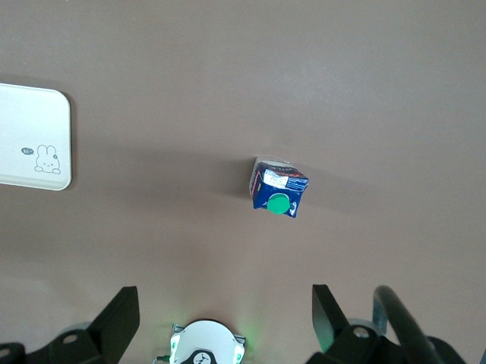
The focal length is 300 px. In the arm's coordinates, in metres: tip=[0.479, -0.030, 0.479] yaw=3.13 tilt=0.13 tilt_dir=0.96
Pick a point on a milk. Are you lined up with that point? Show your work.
Milk: at (279, 188)
Going straight down, the gripper lands at: (253, 161)
Offset right in the image ~ 0.044 m
Offset up in the image ~ -0.010 m
Image right, in the arm's axes = (cos(yaw), sin(yaw)) = (cos(3.13), sin(3.13)) = (-1.000, 0.012)
Image up, in the arm's axes = (-sin(yaw), cos(yaw)) = (-0.012, -1.000)
Move = offset right * image right + offset up * image up = 0.044 * (-1.000, 0.012) + (-0.010) * (-0.012, -1.000) = (-0.044, 0.011) m
Goal = tip + move = (0.479, -0.030) + (-0.044, 0.011) = (0.435, -0.019) m
Distance to move = sqrt((-0.044)**2 + 0.011**2) = 0.045 m
Lined up (within 0.02 m)? 0.045 >= 0.02, so no
